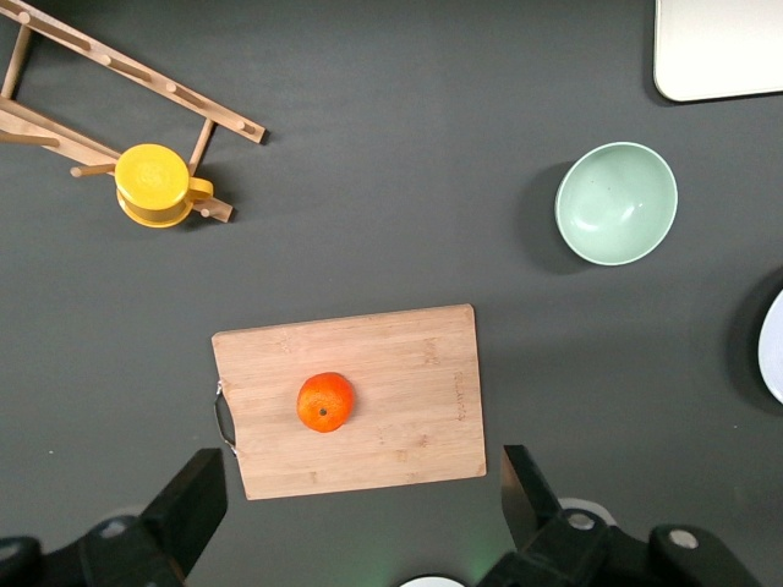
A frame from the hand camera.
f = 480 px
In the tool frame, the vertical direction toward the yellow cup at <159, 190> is up.
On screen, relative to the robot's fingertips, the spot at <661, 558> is lower.
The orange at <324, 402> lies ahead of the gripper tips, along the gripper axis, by 15.0 inches.
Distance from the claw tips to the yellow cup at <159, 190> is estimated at 16.1 inches.
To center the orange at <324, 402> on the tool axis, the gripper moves 2.8 inches to the left and 3.7 inches down.
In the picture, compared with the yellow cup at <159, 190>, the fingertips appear lower.
